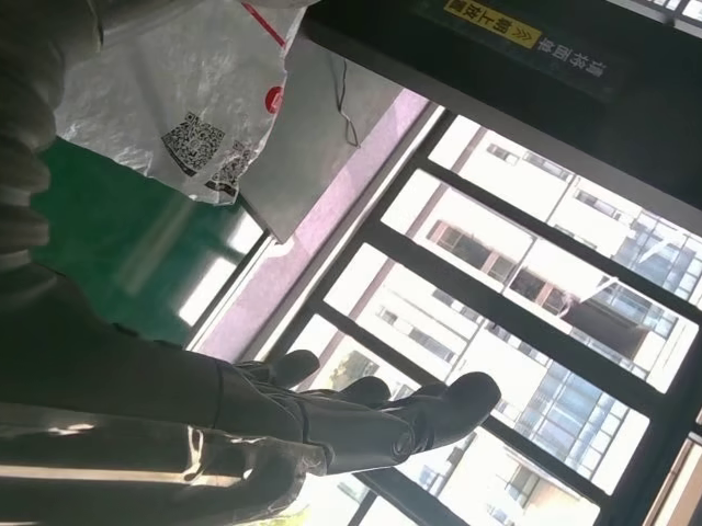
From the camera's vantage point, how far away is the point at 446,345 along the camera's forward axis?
6.326 feet

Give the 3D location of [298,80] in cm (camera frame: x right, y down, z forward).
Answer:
(-4.9, -17.2, 44.9)

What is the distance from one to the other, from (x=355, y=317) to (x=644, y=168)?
1716 millimetres

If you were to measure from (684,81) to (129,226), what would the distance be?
1.441 ft

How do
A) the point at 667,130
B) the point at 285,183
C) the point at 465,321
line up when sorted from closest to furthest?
the point at 667,130 → the point at 285,183 → the point at 465,321

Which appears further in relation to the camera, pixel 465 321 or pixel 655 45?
pixel 465 321

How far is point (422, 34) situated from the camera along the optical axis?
0.353 metres

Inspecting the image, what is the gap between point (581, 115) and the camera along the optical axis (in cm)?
31.4

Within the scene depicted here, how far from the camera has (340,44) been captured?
377mm

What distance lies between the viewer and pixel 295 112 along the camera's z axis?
474 mm

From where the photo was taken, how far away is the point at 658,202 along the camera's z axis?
0.299m

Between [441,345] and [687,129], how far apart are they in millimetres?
1695

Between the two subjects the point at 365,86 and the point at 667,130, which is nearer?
the point at 667,130

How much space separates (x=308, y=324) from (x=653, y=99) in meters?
1.699

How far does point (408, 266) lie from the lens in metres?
2.025

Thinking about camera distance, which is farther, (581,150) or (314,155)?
(314,155)

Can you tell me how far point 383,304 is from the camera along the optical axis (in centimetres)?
198.9

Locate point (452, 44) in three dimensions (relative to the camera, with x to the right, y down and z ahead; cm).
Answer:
(7.5, -16.2, 34.8)

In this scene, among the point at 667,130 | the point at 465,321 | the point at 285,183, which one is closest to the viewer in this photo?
the point at 667,130

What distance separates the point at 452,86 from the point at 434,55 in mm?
28

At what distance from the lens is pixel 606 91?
31.5 cm

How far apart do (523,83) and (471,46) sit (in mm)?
49

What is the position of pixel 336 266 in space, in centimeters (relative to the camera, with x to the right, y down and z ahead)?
(-6.1, 1.7, 200.8)
